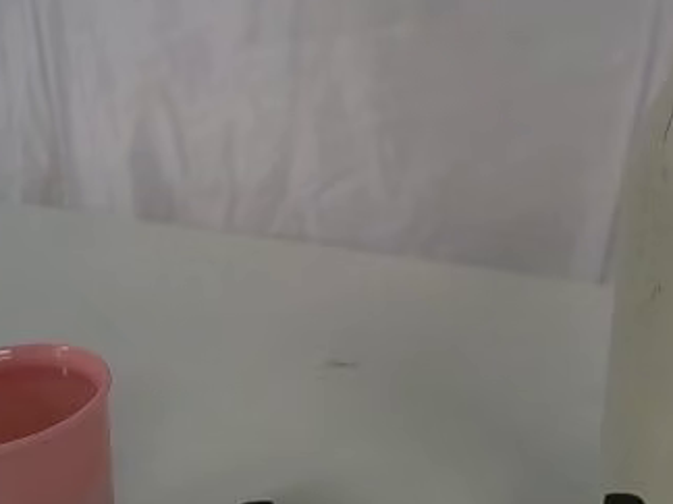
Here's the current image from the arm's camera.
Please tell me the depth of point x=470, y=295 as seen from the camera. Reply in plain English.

Relative to the camera, point x=470, y=295 sits at a depth of 52.5 cm.

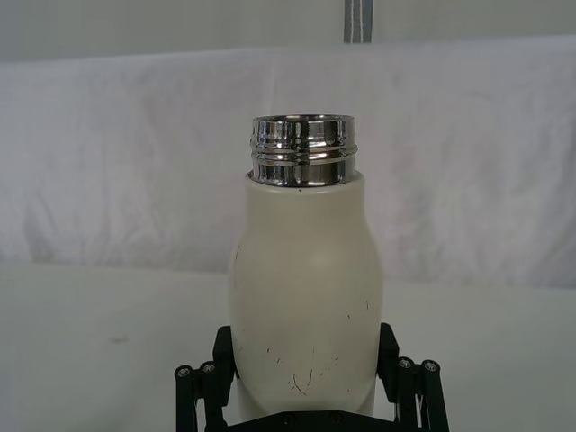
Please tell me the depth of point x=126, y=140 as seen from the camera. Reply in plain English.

Relative to the camera, point x=126, y=140 sits at a depth of 53.9 cm.

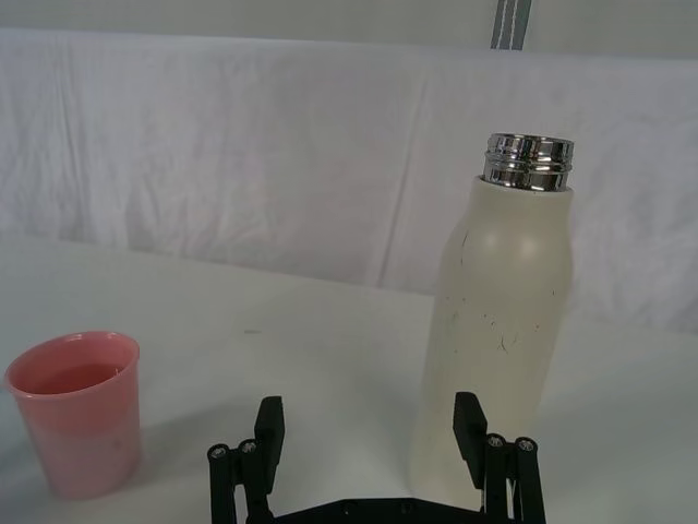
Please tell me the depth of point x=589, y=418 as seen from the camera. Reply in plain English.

Relative to the camera, point x=589, y=418 sits at a depth of 35.9 cm.

